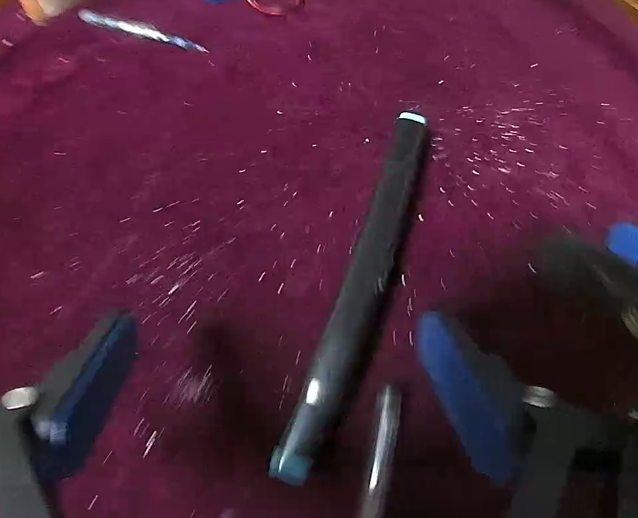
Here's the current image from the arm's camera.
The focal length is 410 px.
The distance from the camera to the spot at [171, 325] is 148 millimetres.
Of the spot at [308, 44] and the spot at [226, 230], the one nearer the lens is the spot at [226, 230].
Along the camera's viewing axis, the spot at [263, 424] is 133 millimetres out.
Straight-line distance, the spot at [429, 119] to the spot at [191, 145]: 113 millimetres.
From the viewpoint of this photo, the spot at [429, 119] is 180 millimetres away.
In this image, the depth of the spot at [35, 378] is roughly 139 millimetres.
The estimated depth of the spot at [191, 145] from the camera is 182 millimetres.
